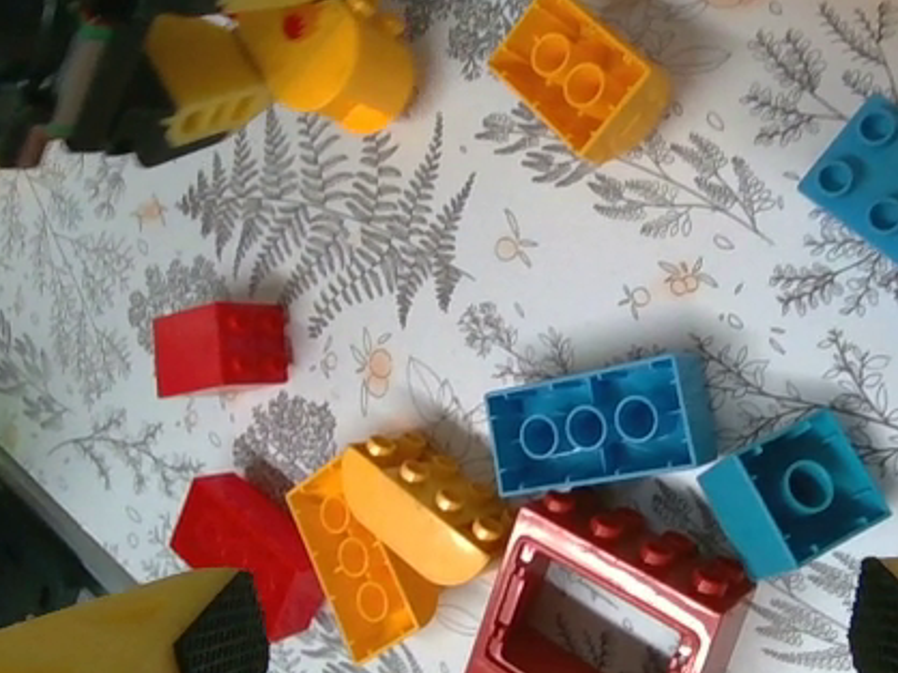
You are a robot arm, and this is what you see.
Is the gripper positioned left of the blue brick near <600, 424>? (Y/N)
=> Y
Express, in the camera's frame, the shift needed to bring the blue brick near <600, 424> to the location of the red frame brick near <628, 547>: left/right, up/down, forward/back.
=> 0.6 centimeters right, then 3.0 centimeters down, then 2.0 centimeters back
